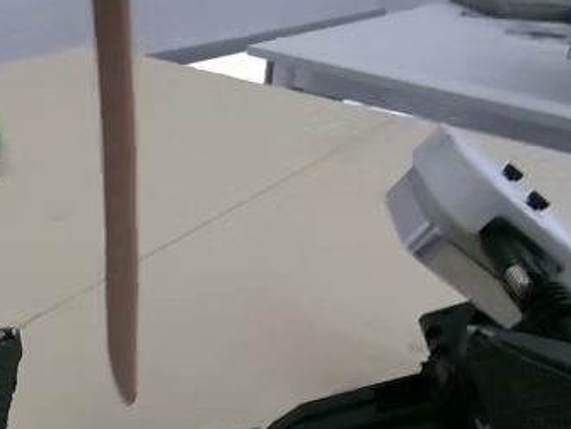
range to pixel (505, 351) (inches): 3.6
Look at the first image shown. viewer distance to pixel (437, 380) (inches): 8.7
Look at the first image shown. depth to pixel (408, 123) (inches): 27.7
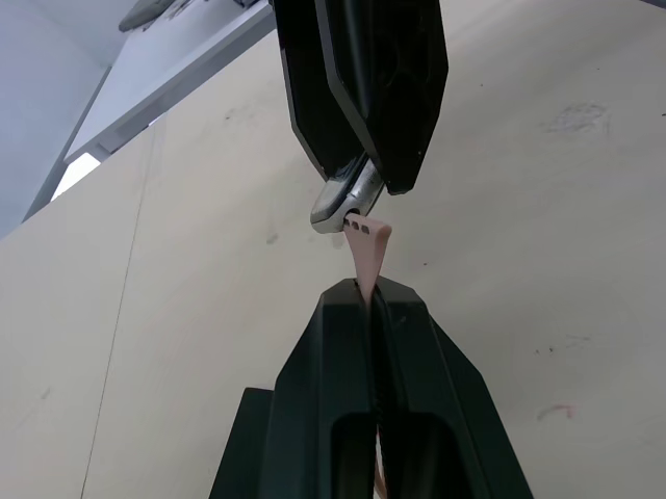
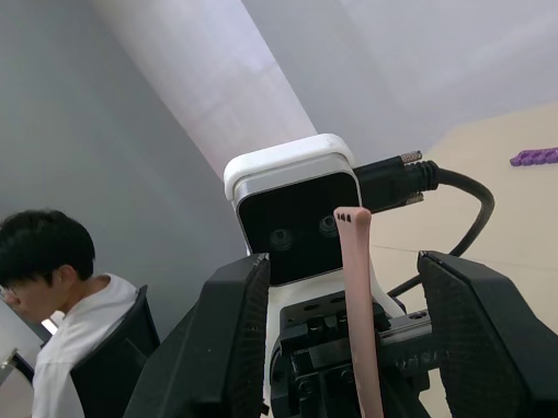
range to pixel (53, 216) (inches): 41.4
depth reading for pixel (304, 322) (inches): 5.9
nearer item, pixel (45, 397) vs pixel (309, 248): pixel (309, 248)
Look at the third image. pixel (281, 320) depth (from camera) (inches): 6.2
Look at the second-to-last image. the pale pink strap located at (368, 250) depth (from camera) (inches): 3.5
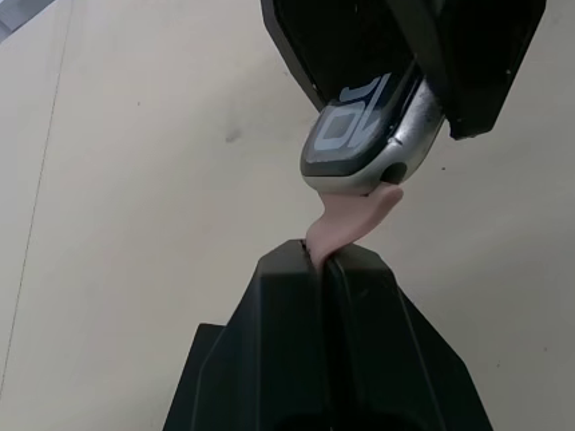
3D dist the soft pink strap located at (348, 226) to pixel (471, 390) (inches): 1.2
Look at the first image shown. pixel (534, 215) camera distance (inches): 7.3
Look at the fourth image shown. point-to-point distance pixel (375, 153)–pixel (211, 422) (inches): 1.7
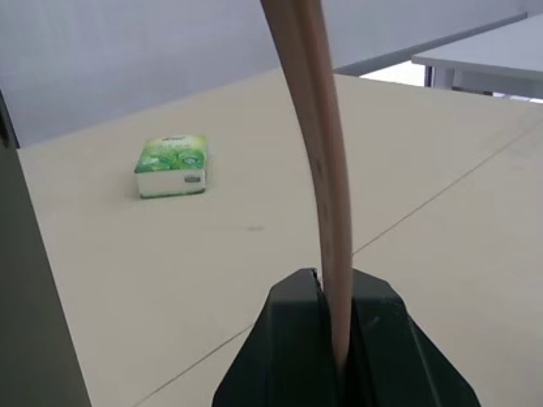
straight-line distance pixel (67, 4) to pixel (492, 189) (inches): 23.4
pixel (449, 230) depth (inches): 14.5
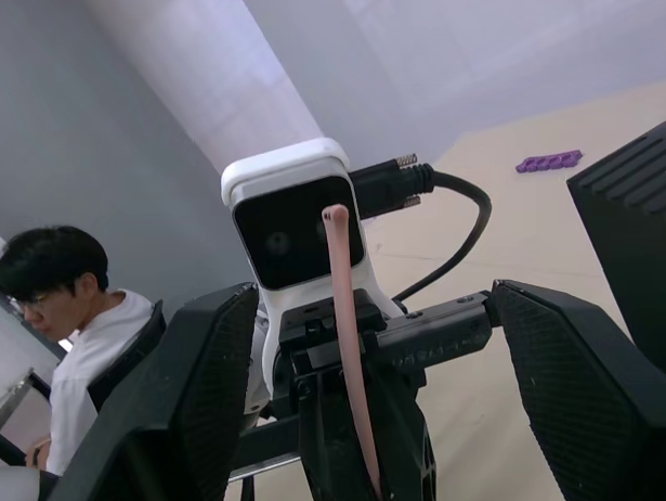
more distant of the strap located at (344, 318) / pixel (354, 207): pixel (354, 207)
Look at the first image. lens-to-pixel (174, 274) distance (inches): 15.2
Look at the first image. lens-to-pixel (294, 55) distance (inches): 40.8
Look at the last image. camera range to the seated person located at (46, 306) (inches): 36.7
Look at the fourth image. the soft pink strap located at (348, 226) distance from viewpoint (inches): 3.4
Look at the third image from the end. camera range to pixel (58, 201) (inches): 12.3
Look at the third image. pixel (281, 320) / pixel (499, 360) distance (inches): 4.1
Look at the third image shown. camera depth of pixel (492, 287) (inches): 2.8
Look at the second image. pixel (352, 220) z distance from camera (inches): 3.9
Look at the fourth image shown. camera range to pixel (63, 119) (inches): 14.5
